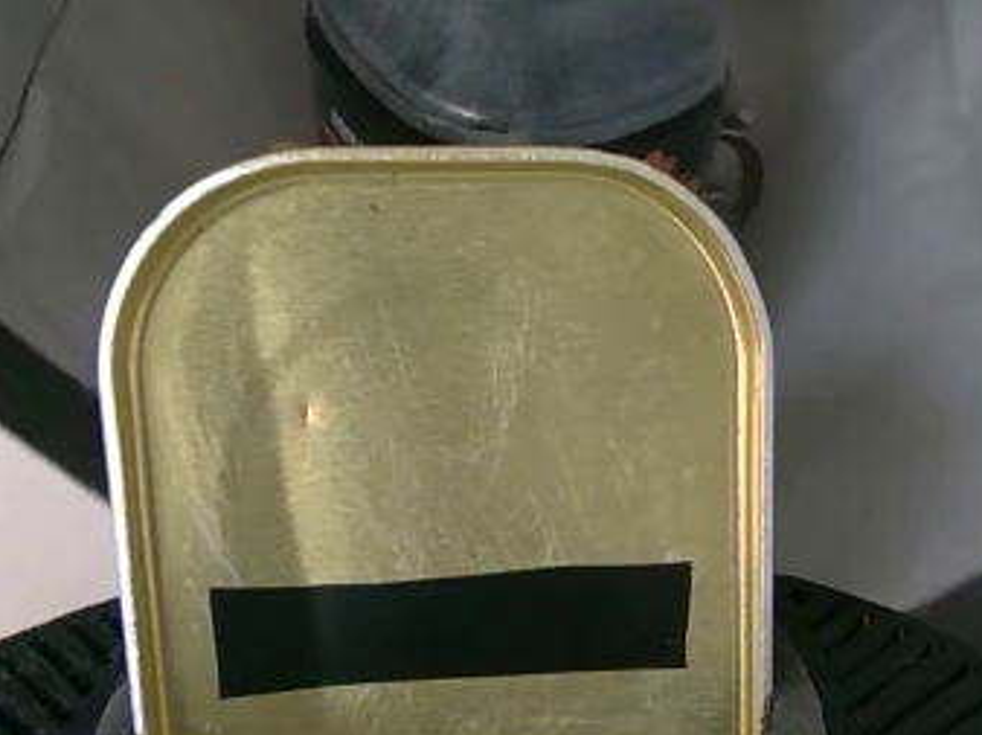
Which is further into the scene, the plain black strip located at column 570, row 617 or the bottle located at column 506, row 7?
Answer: the bottle
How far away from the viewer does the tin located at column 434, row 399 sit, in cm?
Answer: around 9.6 cm
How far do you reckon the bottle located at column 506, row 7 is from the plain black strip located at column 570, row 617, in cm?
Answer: around 12.1 cm
